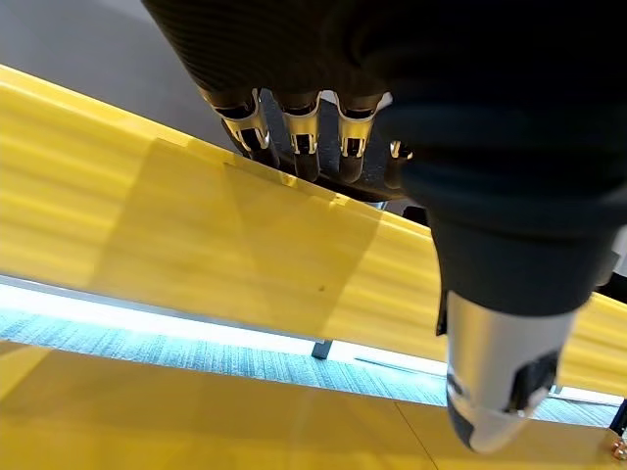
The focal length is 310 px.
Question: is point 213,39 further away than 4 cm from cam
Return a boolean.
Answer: True

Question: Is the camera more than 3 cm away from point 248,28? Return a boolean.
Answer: True

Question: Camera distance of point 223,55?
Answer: It's 7.1 cm away.

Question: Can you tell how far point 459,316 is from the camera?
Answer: Roughly 6.3 cm from the viewpoint.

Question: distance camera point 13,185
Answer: That's 10.0 cm.

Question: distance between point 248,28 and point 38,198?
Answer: 9.3 cm

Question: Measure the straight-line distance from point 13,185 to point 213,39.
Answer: 8.7 cm

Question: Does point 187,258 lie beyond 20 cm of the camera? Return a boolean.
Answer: False

